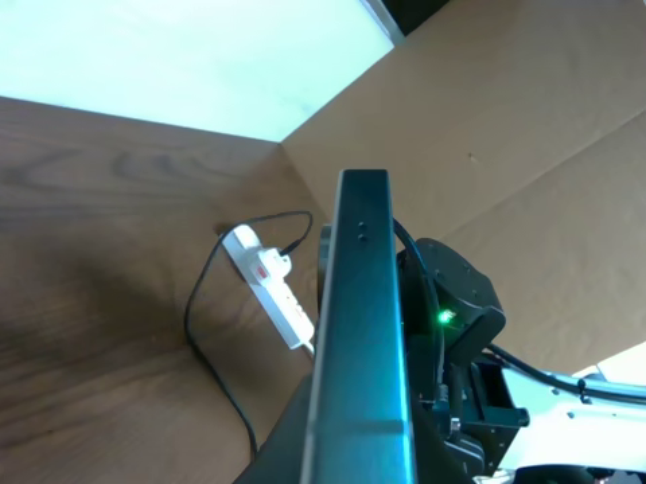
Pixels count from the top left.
Measure the straight-line distance from pixel x=413, y=23 to the socket @ x=275, y=291.
[1] 68 centimeters [2] 113 centimeters
1
How far back from the lens is pixel x=322, y=108?
[1] 107 centimeters [2] 161 centimeters [3] 242 centimeters
1
what is distance of the socket @ x=275, y=291 to the camera
[1] 32 centimeters [2] 68 centimeters
2
distance camera the cardboard wall @ x=540, y=160
[1] 196 centimeters [2] 41 centimeters [3] 19 centimeters [4] 90 centimeters
4
What is the distance between pixel x=217, y=53 and the cardboard wall @ x=540, y=160, measured point to point?
[1] 67 centimeters [2] 32 centimeters [3] 15 centimeters [4] 7 centimeters
1
